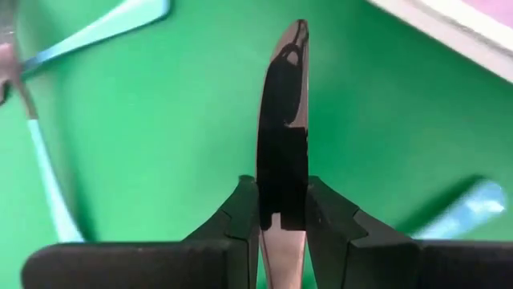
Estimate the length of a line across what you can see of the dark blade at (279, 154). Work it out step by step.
Physical span ≈ 1.7 cm
Opposite edges: (257, 154), (306, 154)
Span in pixels = 306 − 257 = 49 px
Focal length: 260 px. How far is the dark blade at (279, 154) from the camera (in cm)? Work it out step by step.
Depth = focal length × physical span ÷ span in pixels = 260 × 1.7 ÷ 49 = 9.0 cm
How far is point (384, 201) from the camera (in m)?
0.138
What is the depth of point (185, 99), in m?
0.144
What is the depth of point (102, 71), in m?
0.148
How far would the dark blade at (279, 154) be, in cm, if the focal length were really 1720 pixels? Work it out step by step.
Depth = focal length × physical span ÷ span in pixels = 1720 × 1.7 ÷ 49 = 59.7 cm
